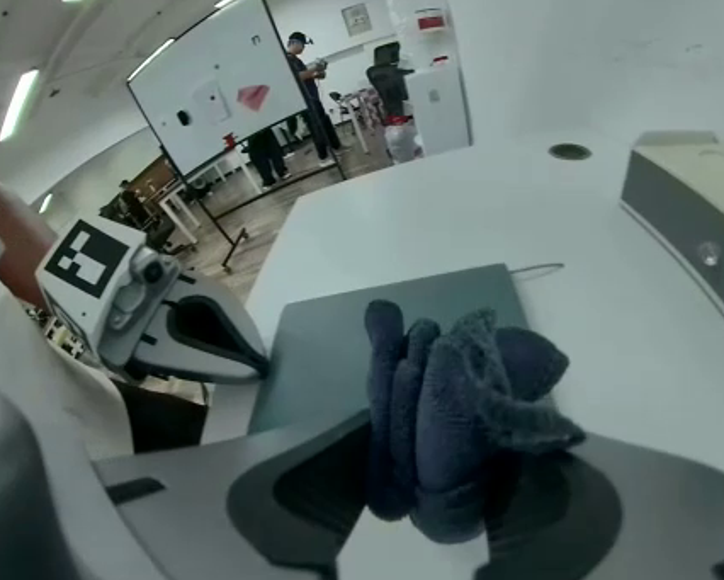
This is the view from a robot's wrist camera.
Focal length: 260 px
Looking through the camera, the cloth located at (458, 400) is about 0.072m away.
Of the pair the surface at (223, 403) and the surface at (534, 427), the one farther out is the surface at (223, 403).
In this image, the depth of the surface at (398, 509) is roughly 0.087m.
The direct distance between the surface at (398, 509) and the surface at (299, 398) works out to 0.111m.
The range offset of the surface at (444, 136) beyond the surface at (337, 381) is 1.097m.
